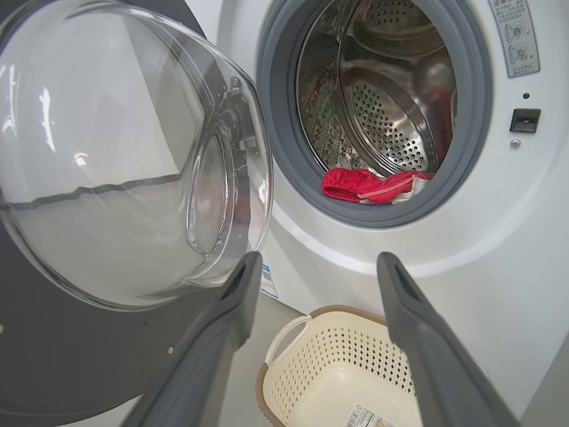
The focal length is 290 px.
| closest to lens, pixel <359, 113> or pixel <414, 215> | pixel <414, 215> |
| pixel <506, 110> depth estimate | 10.0in |
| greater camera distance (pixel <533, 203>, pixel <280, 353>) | pixel <280, 353> |
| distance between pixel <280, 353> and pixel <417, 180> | 13.8in |
